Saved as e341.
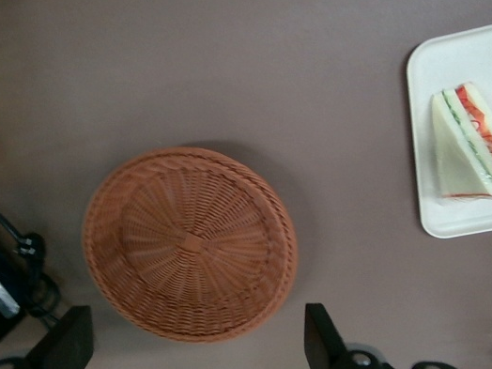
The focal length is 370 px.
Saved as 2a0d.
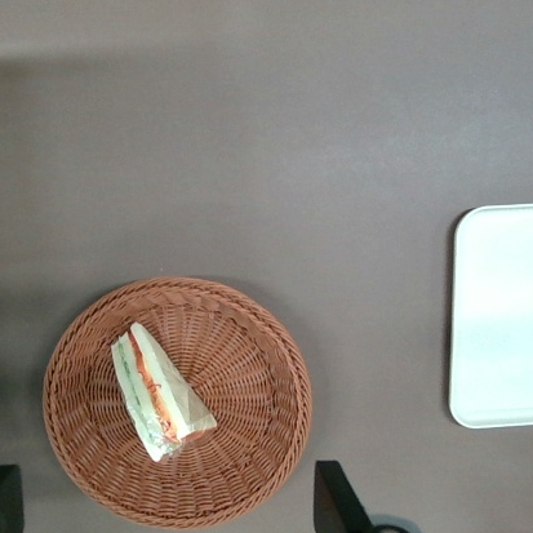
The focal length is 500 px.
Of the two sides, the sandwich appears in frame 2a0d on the left.
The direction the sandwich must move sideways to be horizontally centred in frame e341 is left.
